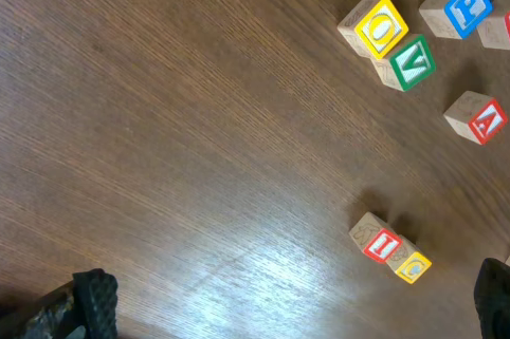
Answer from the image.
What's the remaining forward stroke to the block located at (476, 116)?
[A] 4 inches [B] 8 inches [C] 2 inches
[B]

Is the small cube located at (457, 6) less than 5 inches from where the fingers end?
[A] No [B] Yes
[A]

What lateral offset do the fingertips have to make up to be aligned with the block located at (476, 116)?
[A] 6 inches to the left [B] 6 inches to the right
[B]

